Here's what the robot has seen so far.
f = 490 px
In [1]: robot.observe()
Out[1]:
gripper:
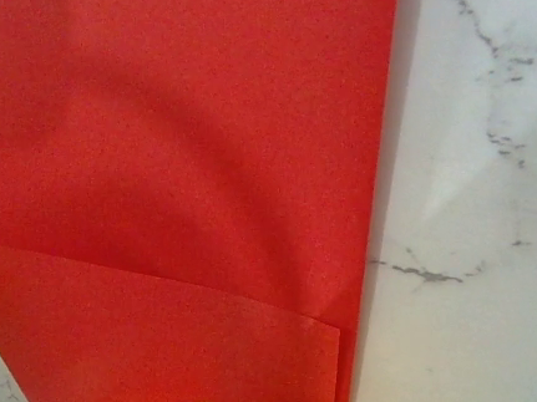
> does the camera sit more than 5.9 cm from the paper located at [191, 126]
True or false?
True.
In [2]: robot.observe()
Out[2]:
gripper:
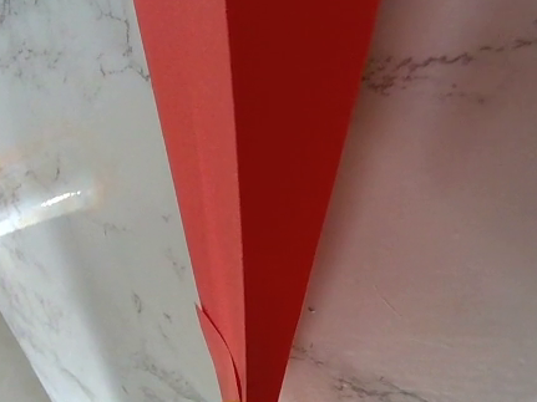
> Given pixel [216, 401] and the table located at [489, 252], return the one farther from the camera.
pixel [216, 401]
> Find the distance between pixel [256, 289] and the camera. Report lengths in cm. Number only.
9.4
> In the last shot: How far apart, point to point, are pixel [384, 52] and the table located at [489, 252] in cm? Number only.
3.9
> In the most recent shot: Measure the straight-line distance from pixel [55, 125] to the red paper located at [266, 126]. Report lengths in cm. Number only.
15.0
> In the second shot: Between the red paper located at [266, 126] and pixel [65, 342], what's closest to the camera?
red paper located at [266, 126]
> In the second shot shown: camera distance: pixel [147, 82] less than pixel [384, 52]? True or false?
False.
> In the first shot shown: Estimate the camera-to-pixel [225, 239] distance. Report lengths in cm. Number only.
9.4
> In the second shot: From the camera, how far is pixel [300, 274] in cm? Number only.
9.5
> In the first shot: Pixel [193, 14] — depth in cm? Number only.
9.8
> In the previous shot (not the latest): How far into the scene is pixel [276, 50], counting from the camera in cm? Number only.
9.0
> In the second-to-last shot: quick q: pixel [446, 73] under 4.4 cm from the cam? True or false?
False.
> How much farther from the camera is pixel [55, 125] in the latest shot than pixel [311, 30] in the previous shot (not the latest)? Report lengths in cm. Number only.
11.6
